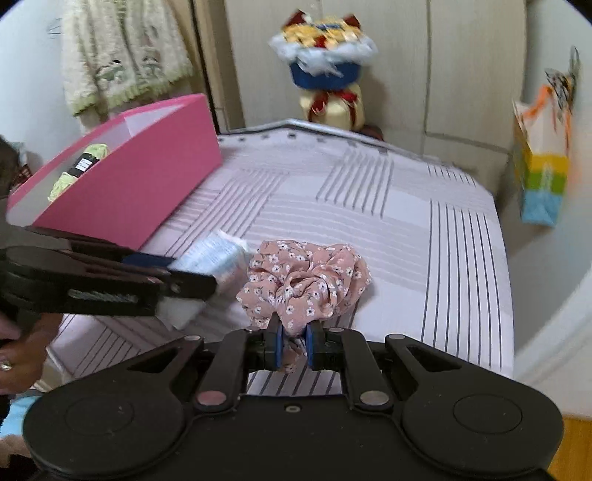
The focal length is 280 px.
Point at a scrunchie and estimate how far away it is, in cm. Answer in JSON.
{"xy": [305, 281], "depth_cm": 14.2}
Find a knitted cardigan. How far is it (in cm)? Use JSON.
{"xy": [124, 49], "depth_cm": 69.1}
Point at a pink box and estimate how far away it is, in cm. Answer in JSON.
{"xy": [163, 145], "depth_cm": 27.5}
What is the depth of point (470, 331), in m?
0.18
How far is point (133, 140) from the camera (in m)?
0.23
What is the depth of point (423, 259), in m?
0.23
